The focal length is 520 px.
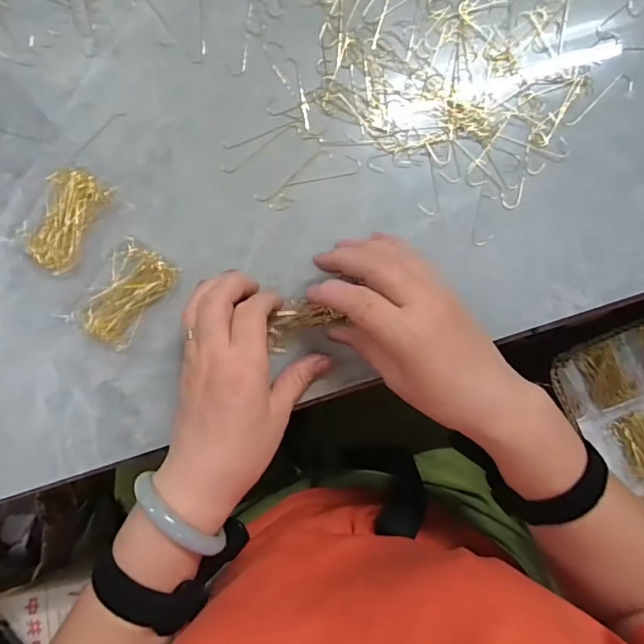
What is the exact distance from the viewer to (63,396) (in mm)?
356

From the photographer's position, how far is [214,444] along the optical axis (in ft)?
0.984

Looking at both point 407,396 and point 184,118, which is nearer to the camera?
point 407,396

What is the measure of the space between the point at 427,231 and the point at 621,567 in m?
0.248

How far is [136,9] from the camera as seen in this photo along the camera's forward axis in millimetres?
388

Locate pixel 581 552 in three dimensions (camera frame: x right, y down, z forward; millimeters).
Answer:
(166, 147, 329)

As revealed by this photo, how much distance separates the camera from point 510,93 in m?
0.384

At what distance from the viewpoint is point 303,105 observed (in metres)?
0.380

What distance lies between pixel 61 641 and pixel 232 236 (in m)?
0.279

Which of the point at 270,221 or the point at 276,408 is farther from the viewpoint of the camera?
the point at 270,221

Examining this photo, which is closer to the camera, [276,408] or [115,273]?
[276,408]

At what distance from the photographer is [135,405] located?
1.166 ft

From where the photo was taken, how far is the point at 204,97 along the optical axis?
1.251 ft

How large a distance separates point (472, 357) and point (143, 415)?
0.223 meters

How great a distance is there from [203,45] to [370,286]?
0.230m

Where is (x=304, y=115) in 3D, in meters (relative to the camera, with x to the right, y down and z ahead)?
(-0.013, -0.151, 0.379)

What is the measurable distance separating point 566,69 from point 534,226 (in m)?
0.124

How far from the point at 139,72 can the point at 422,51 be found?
0.212m

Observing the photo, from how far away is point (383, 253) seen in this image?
32.2cm

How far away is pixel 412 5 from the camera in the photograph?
0.390 m

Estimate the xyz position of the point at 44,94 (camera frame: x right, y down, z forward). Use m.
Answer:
(-0.204, -0.168, 0.379)
